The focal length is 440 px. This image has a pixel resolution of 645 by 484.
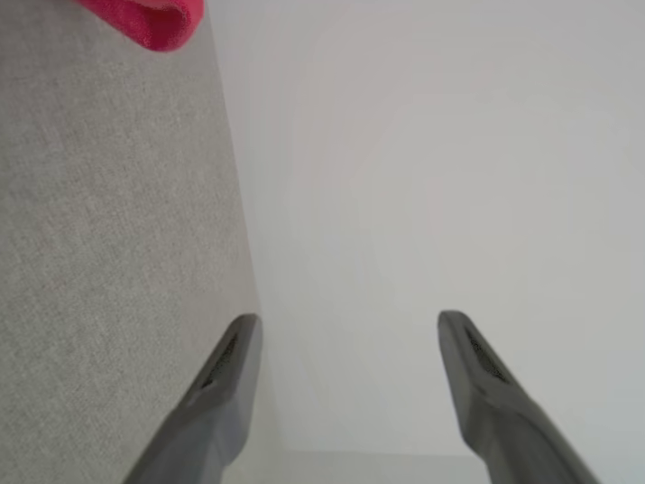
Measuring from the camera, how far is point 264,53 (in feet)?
1.754

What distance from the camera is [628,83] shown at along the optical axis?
441 mm

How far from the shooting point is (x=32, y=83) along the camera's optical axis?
0.176 metres

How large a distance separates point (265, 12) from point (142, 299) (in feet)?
1.335

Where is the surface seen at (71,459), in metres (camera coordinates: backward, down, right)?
(-0.180, 0.091, -0.106)

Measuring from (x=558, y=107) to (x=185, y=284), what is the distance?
424 mm

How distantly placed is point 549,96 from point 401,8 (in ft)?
0.597

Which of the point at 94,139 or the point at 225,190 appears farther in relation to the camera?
the point at 225,190

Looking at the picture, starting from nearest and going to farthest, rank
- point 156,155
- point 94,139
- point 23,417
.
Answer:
point 23,417 → point 94,139 → point 156,155

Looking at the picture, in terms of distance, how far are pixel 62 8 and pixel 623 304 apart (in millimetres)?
610

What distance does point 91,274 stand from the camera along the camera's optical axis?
201mm

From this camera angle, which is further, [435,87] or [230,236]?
[435,87]

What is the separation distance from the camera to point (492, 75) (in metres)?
0.476

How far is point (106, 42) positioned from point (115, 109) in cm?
3.0

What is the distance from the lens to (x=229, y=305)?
0.365 m

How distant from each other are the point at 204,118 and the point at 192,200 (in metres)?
0.074

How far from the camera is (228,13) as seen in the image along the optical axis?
538 millimetres

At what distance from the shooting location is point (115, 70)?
8.98 inches

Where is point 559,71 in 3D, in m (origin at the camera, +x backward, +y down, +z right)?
(-0.457, -0.177, 0.247)

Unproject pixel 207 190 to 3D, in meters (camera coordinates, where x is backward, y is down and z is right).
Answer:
(-0.338, -0.037, -0.085)

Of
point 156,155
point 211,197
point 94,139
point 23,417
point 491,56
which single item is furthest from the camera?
point 491,56

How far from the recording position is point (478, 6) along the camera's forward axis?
18.00 inches

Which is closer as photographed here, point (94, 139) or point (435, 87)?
point (94, 139)
